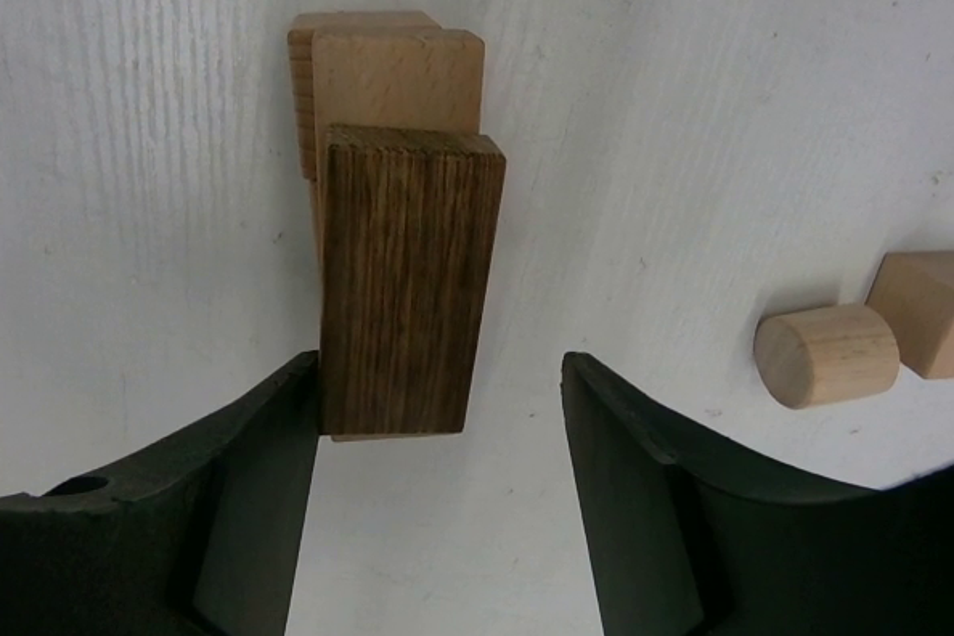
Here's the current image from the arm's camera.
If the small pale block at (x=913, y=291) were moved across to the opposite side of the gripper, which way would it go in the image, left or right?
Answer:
Left.
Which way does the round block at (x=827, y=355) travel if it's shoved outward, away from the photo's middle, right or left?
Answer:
Right.
